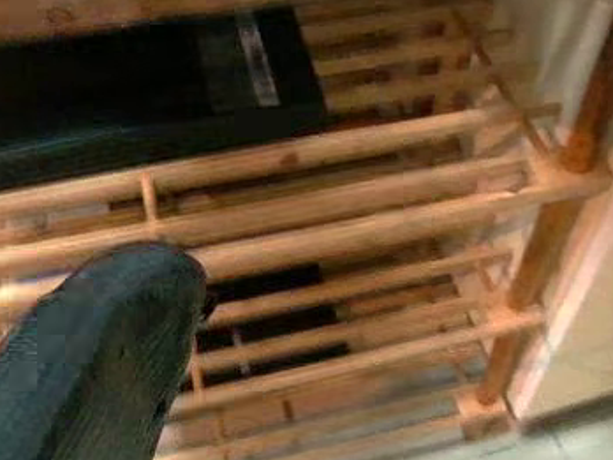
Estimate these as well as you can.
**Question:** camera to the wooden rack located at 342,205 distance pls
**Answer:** 48.8cm

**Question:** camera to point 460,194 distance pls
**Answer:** 50.5cm

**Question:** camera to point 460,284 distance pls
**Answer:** 72.1cm

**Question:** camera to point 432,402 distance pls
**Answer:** 86.1cm

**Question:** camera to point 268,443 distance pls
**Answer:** 83.5cm

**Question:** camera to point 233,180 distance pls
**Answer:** 49.5cm

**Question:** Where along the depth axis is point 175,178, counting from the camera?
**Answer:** 47.4cm

